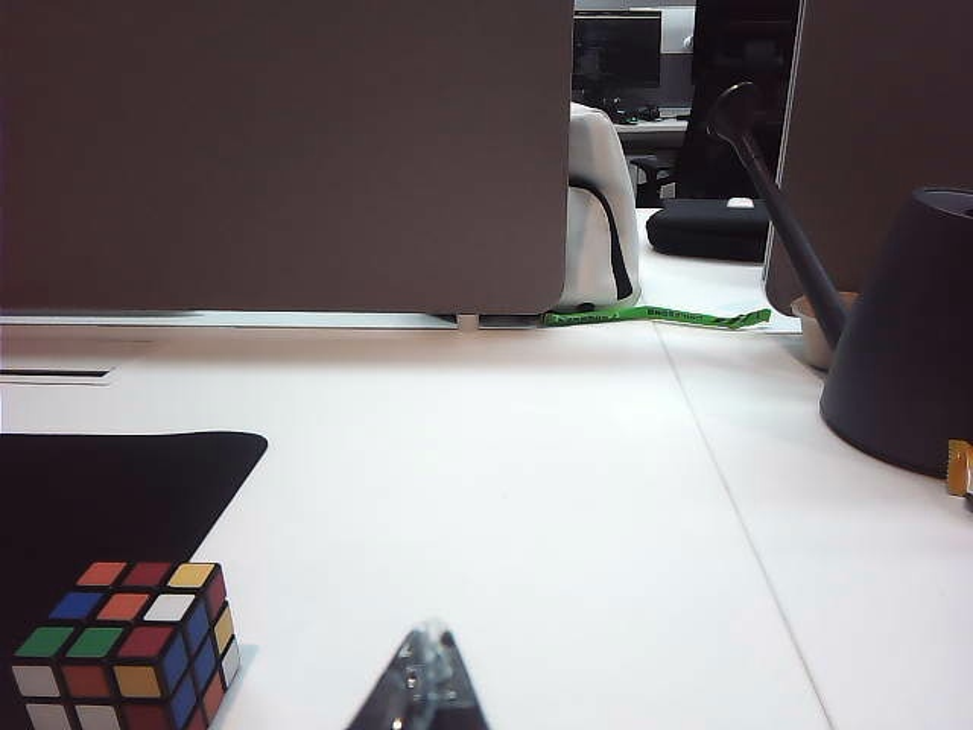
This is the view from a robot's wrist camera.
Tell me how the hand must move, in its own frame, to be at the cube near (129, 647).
128 mm to the left / 141 mm down / 99 mm forward
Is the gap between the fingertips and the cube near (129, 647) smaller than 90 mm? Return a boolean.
false
